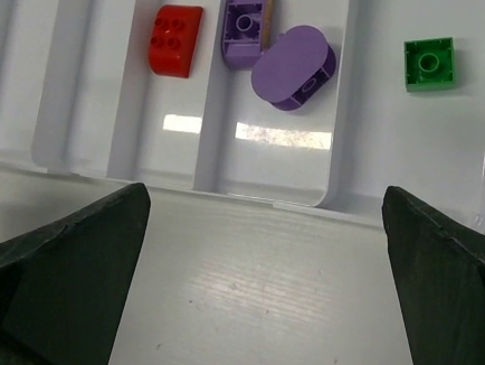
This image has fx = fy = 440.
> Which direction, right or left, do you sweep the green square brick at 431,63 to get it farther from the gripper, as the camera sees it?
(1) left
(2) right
(2) right
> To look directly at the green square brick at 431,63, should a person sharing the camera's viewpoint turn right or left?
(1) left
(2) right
(2) right
